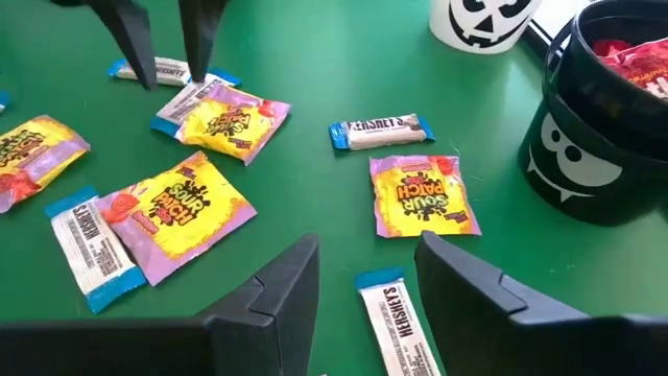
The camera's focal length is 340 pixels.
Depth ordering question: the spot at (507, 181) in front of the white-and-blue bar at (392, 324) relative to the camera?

No.

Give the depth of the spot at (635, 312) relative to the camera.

About 22.6 centimeters.

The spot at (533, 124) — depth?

About 27.8 centimeters.

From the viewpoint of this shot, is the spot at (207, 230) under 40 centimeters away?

Yes.

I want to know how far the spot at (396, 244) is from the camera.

About 24.7 centimeters.

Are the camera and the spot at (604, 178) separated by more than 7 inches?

Yes.

